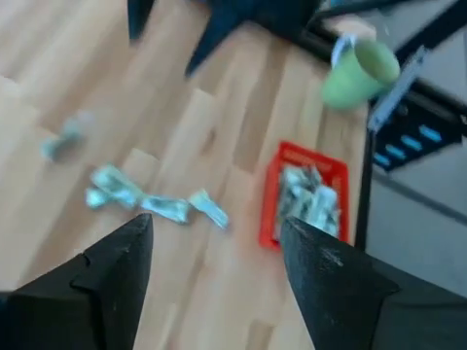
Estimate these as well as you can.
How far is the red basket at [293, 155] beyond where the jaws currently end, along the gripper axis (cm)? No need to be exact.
34 cm
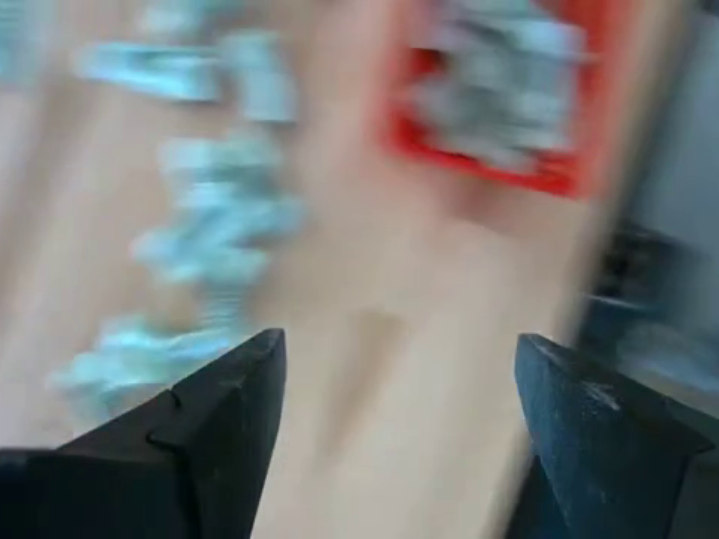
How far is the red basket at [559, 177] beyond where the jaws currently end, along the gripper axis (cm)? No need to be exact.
18 cm
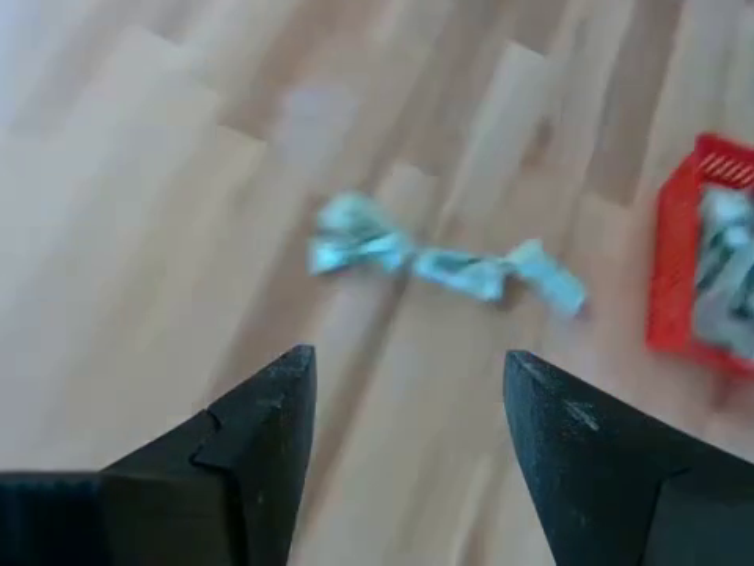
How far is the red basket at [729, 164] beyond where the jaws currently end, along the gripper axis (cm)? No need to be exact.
26 cm
